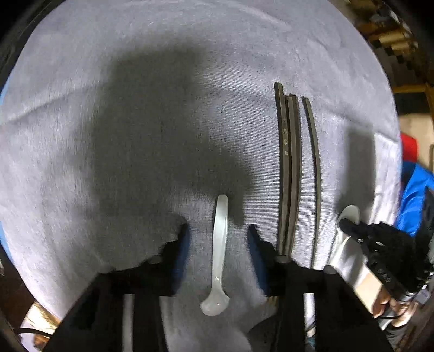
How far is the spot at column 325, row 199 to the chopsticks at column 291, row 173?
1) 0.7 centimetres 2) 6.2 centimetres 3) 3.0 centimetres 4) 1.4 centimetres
2)
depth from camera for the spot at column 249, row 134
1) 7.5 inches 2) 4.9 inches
2)
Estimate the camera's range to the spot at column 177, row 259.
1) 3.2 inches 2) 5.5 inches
1)
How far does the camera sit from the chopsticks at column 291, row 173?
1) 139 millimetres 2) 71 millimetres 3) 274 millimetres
1)
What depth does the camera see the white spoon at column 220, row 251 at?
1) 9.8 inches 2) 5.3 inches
2)
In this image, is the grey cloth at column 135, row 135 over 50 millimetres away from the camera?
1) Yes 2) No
1)
